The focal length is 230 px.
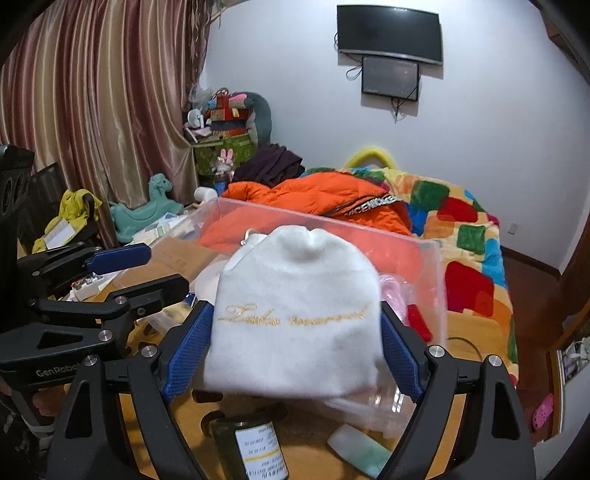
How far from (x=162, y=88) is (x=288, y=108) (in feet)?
3.51

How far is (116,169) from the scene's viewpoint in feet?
4.21

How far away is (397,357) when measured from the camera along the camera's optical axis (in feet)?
0.25

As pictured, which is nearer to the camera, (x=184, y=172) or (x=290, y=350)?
(x=290, y=350)

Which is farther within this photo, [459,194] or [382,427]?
[459,194]

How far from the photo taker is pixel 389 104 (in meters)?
1.26

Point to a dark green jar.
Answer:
(251, 447)

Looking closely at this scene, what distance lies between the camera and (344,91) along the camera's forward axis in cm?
134.9

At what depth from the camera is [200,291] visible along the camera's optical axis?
20.1 cm

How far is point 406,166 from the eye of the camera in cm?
145.3

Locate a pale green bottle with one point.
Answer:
(360, 449)

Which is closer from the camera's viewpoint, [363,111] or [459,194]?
[459,194]

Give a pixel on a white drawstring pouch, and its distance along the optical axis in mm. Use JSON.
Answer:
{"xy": [295, 295], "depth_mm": 114}

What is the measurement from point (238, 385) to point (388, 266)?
17.8 centimetres

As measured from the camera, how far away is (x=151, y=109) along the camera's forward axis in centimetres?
131.3

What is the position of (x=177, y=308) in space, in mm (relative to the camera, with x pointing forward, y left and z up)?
(214, 120, -67)

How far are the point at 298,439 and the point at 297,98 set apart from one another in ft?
6.26

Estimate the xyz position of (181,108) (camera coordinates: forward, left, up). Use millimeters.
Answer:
(1576, 959, 1200)

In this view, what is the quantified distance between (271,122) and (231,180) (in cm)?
86.9

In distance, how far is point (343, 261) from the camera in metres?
0.12
